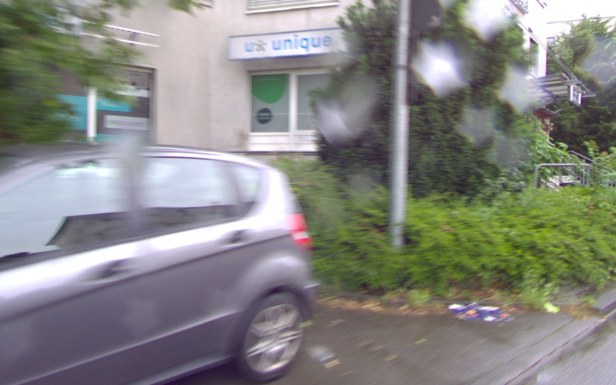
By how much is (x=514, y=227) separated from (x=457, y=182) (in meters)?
1.27

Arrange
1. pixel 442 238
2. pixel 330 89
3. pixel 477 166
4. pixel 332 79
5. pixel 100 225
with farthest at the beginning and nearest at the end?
pixel 332 79
pixel 330 89
pixel 477 166
pixel 442 238
pixel 100 225

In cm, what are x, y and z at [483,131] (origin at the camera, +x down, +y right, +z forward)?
(-85, 248, 699)

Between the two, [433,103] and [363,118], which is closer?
[433,103]

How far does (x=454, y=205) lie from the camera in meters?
7.10

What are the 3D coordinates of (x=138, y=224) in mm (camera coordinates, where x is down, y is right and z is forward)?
(276, -1516, 4032)

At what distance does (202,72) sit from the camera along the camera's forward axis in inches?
477

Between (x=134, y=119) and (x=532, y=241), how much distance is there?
893 centimetres

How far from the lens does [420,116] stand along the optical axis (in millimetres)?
6583

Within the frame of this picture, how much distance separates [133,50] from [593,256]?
575 cm

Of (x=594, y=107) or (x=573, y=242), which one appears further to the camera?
(x=594, y=107)

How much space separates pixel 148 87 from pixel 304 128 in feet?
13.6

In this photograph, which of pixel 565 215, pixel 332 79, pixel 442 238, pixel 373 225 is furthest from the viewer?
pixel 332 79

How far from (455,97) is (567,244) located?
2.21 metres

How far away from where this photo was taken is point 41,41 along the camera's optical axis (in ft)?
13.6

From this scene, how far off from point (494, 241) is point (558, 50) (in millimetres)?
27346

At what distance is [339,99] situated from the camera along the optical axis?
7305 mm

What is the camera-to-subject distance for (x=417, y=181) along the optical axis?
6.71 meters

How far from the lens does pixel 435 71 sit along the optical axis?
21.4 feet

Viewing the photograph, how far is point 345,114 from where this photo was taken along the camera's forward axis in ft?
23.6

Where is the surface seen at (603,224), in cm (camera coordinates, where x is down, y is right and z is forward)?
(41, 401, 696)

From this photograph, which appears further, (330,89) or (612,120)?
(612,120)

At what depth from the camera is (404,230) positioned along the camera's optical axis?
222 inches
